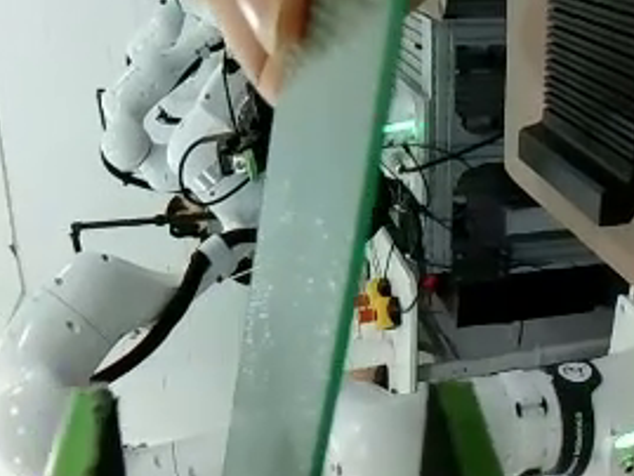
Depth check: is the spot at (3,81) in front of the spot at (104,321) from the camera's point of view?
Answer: No.
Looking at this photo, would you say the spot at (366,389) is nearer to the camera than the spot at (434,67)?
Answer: Yes.
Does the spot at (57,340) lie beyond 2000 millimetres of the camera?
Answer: No.
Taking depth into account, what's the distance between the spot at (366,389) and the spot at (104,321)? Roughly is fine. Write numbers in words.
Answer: Two hundred ninety-three millimetres.
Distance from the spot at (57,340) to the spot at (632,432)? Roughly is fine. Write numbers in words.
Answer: Six hundred ten millimetres.
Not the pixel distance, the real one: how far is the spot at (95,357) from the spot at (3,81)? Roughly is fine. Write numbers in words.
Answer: Four thousand four hundred twenty-eight millimetres.
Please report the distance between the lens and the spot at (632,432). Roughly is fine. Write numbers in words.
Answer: Eight hundred twenty-seven millimetres.
